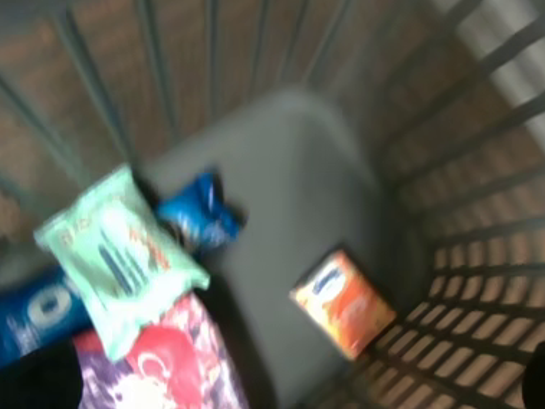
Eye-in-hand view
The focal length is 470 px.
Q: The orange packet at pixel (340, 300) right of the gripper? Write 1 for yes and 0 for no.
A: 1
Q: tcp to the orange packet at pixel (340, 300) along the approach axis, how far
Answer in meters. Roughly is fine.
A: 0.23
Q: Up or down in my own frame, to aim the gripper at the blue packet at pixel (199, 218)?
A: down
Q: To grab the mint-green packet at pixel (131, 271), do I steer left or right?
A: left
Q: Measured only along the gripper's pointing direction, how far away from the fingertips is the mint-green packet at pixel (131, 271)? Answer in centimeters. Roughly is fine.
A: 19
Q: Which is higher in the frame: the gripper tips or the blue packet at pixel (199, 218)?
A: the blue packet at pixel (199, 218)
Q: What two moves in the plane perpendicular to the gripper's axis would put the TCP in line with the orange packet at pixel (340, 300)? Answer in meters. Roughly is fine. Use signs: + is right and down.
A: 0.03, 0.16
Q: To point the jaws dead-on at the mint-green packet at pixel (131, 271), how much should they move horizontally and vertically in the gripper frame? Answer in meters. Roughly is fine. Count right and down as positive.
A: -0.11, 0.11
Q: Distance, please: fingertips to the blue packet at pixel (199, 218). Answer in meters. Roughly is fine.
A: 0.28
